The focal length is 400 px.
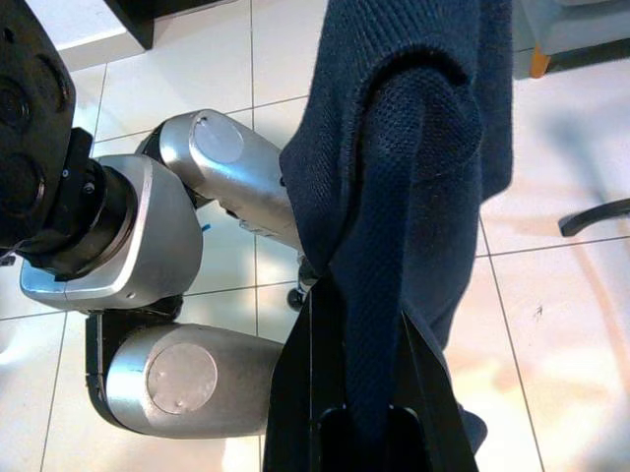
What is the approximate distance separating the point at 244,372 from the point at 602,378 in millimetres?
722

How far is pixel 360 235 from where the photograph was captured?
6.7cm

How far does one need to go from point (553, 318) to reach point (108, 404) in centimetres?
77.6

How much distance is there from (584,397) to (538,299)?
183 mm

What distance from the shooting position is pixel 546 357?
74.4 cm

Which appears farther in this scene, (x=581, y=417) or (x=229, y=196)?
(x=581, y=417)

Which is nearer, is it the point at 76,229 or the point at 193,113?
the point at 76,229

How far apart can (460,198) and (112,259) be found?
0.796ft

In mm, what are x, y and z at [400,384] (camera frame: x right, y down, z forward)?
(14, 26, 66)

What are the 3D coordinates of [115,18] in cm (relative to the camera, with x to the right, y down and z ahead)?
(-67.1, -71.1, 134.1)

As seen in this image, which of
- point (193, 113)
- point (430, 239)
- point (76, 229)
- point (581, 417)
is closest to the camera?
point (430, 239)

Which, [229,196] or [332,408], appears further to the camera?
[229,196]

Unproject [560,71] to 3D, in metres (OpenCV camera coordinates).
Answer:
(0.570, -0.366, 0.922)

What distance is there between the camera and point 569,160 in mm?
854

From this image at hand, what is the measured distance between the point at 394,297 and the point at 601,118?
3.418ft

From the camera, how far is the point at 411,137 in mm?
62

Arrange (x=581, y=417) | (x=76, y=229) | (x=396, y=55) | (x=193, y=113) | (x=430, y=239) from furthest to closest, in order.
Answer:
(x=581, y=417) > (x=193, y=113) > (x=76, y=229) > (x=430, y=239) > (x=396, y=55)

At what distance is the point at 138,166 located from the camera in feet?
0.933

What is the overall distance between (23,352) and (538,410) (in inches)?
44.39

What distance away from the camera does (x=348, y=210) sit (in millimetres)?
77

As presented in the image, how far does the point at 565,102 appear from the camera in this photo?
89.4 cm

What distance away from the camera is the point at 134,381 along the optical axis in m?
0.269

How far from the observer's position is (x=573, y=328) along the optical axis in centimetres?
75.1
